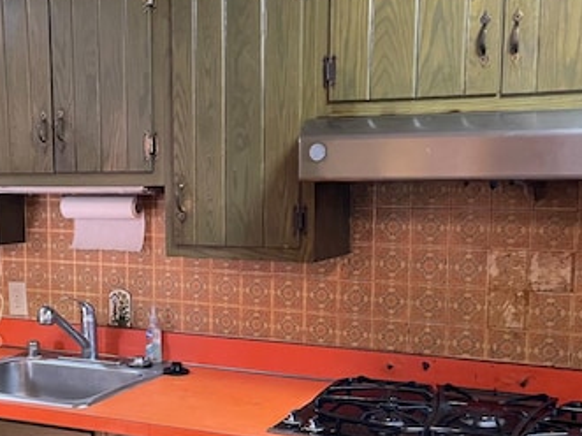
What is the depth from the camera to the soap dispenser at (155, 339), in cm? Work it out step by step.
Edges: (153, 306), (154, 366)
Physical size across the line of sight ~ 20.4 cm
Size in pixels = sqrt((154 - 153)**2 + (366 - 306)**2) = 60 px
Focal length ~ 790 px
Depth = focal length * physical size / size in pixels = 790 * 20.4 / 60 = 268.6 cm
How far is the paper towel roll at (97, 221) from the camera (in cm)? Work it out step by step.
Edges: (61, 215), (144, 215)
Physical size across the line of sight ~ 28.7 cm
Size in pixels = 144 - 61 = 83 px
Depth = focal length * physical size / size in pixels = 790 * 28.7 / 83 = 273.2 cm
